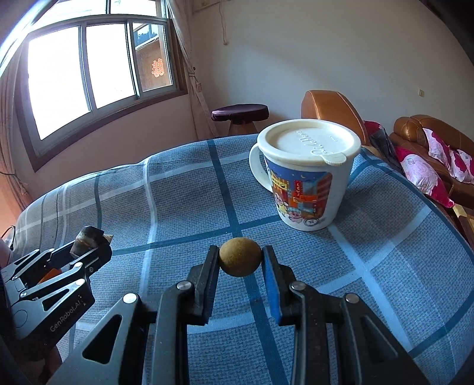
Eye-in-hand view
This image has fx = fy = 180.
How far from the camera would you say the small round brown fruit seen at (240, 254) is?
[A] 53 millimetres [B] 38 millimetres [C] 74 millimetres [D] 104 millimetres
D
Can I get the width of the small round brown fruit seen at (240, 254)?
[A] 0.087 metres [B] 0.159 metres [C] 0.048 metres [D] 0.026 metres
D
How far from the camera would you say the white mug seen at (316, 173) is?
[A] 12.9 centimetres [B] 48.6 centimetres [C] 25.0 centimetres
A
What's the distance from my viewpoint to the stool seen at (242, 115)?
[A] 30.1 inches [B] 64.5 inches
B
